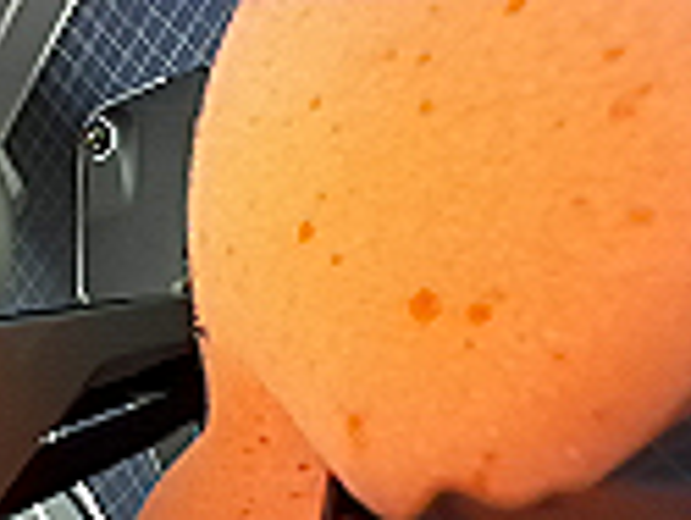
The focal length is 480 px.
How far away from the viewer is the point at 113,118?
60.3cm

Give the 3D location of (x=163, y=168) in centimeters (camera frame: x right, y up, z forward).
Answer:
(-22.4, 11.2, 57.4)

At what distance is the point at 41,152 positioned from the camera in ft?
3.52

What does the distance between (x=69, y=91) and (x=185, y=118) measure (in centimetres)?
67.2

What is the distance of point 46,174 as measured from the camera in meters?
1.07

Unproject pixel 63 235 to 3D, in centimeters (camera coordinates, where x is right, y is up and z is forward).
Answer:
(-64.9, 5.8, 105.1)

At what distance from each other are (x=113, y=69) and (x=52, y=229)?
1.297 feet

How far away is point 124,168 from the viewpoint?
0.60 m

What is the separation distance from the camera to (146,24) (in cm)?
94.5

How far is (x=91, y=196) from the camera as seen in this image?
620 mm

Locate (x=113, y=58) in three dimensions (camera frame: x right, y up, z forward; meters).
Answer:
(-0.493, 0.429, 0.981)

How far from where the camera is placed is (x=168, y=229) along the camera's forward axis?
22.51 inches

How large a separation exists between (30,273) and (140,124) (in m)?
0.76

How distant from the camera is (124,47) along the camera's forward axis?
96.8cm

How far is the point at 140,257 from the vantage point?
0.59 m
